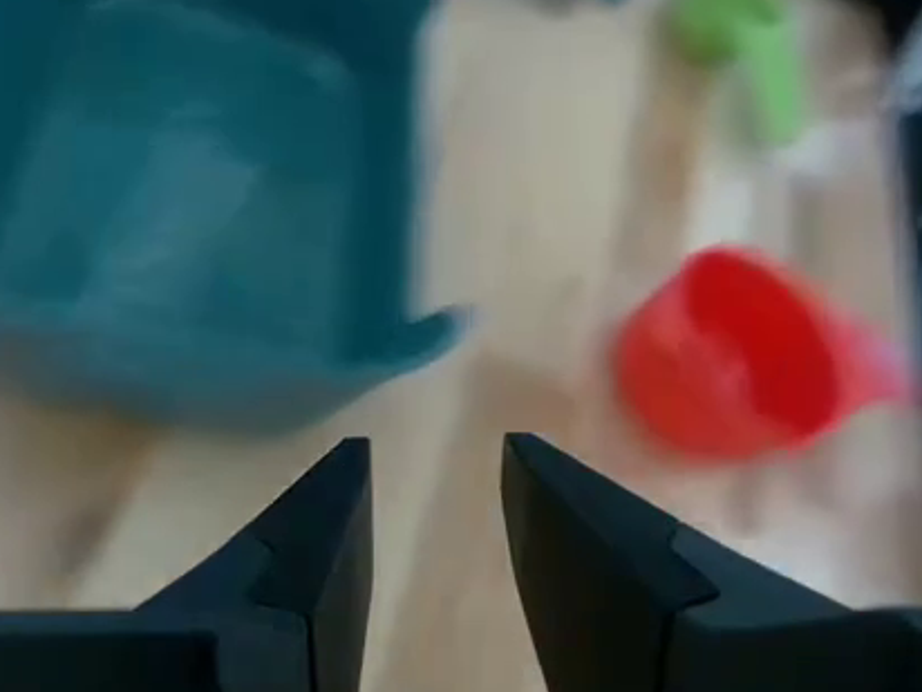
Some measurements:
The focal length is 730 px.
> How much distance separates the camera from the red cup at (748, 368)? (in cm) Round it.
31 centimetres
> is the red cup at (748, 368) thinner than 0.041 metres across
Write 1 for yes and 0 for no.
0
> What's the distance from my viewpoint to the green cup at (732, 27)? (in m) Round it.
0.43 metres
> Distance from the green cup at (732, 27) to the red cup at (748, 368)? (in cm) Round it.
24 centimetres
